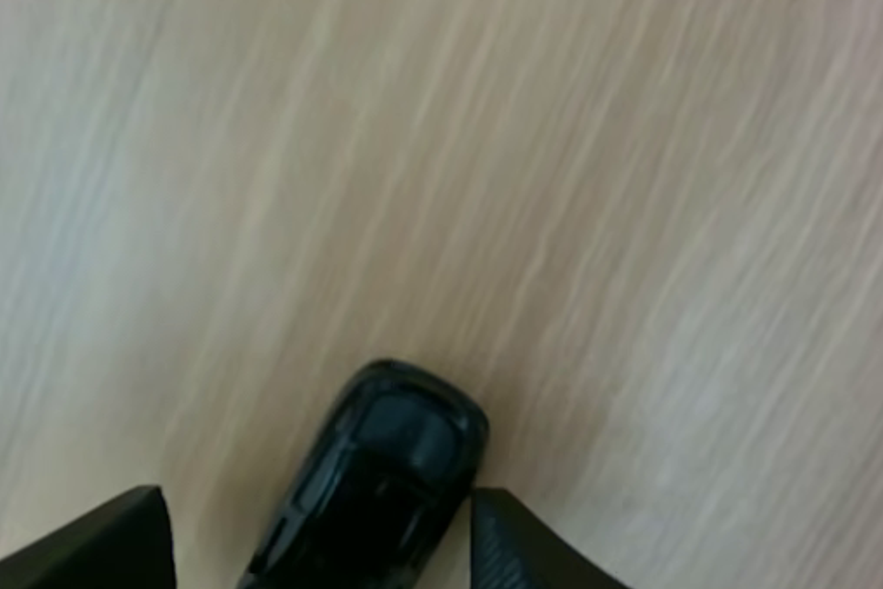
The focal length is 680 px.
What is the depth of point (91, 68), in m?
0.13
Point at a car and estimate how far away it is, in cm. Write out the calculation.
Pixel: (360, 548)
Edges: (286, 499), (417, 574)
Span in the image = sqrt((417 - 286)**2 + (574 - 499)**2) = 151 px
Real span ~ 2.7 cm
Distance = focal length * real span / span in the image = 680 * 2.7 / 151 = 12.2 cm
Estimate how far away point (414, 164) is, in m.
0.13
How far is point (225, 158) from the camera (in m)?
0.13
